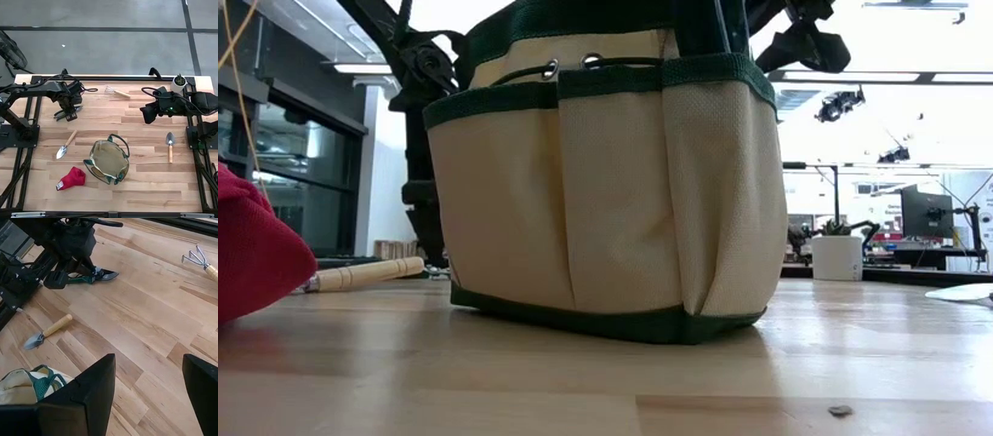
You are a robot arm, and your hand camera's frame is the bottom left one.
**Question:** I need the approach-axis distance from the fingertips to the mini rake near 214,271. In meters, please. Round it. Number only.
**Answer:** 0.29

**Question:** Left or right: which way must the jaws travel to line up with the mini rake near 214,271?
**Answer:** right

